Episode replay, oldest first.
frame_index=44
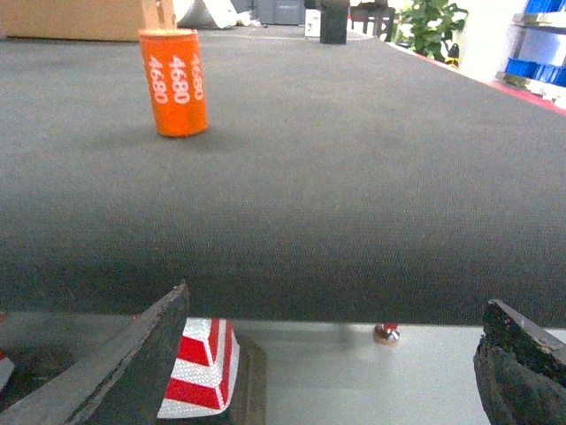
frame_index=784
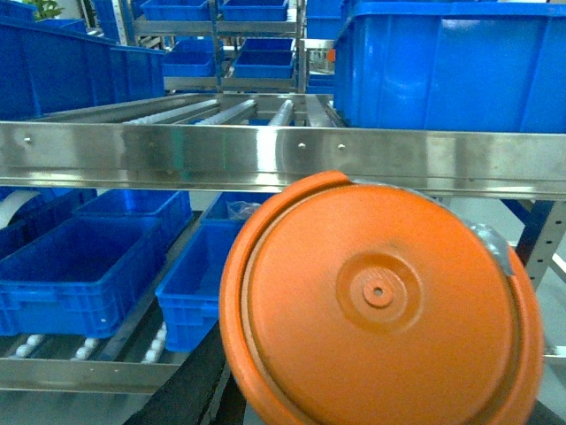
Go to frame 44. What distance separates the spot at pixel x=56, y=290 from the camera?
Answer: 21.4 cm
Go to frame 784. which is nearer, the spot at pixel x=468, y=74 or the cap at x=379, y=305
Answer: the cap at x=379, y=305
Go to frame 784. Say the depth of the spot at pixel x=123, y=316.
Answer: 92.7 cm
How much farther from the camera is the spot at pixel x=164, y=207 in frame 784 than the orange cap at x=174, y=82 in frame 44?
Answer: 99.8 cm
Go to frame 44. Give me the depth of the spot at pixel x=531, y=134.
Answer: 34.7 cm
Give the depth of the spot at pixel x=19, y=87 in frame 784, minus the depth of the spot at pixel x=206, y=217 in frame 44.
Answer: 41.4 cm
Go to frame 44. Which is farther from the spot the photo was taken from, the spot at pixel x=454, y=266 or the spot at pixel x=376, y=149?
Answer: the spot at pixel x=376, y=149
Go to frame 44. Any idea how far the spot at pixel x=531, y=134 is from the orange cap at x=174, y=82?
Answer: 33.7 cm
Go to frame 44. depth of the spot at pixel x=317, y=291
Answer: 21.1 cm
